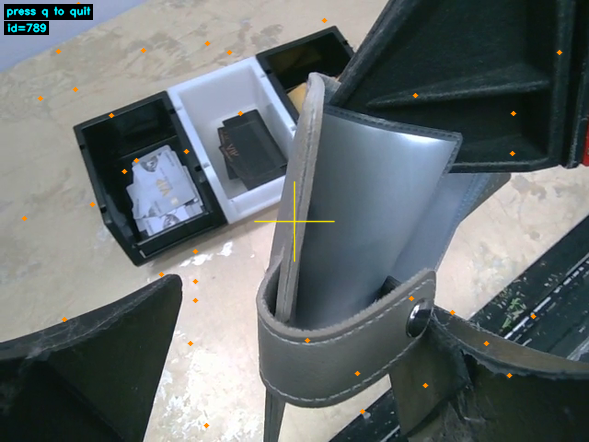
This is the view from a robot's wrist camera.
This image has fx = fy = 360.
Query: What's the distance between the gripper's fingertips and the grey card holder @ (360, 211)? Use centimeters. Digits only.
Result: 5.2
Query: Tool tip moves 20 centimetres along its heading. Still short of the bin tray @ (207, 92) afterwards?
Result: Yep
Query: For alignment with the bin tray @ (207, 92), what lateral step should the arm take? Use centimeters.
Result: 10.9 left
